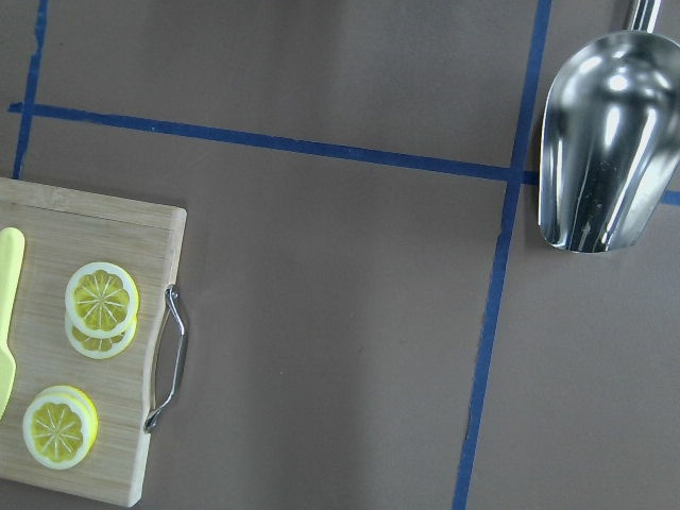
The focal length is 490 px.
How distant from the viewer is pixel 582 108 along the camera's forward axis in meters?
0.33

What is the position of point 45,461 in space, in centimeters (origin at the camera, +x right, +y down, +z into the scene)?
(-23.3, 16.4, 38.4)

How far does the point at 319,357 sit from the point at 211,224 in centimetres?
13.7

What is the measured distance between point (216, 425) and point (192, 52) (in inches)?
11.88

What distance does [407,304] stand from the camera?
1.245 ft

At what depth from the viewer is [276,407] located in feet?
1.28

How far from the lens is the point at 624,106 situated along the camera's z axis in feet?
1.08

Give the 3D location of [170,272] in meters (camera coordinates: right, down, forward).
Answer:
(-0.134, 0.015, 0.387)

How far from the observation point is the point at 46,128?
0.41m

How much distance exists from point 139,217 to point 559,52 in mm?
344

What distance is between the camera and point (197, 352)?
39.7 cm

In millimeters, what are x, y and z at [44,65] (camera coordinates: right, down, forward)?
(-249, -158, 411)

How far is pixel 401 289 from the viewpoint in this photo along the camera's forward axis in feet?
1.25

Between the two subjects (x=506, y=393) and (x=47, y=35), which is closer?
(x=506, y=393)

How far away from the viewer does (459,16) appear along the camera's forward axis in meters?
0.37

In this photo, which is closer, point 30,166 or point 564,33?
point 564,33

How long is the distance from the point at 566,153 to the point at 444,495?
26.9 cm

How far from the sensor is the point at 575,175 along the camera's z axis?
13.48 inches

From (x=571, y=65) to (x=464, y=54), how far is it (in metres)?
0.08

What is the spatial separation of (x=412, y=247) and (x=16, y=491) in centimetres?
38.9
